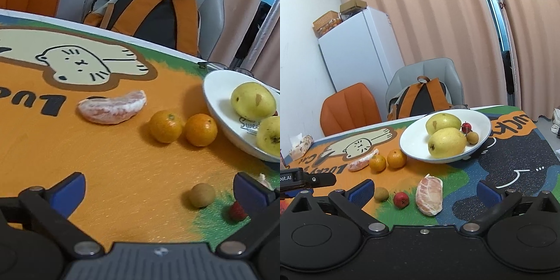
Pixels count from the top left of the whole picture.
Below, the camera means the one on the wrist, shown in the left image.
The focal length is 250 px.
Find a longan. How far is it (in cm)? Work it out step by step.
Position in the image: (201, 195)
Edge pixels: (189, 203), (214, 187)
Size in the image = √((214 − 189)² + (203 − 187)²) = 30 px
Actual size ≈ 2.9 cm
Depth = focal length × actual size / size in the image = 250 × 2.9 / 30 = 24.2 cm
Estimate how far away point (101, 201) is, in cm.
21.6
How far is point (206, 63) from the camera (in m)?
0.474
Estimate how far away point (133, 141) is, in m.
0.287
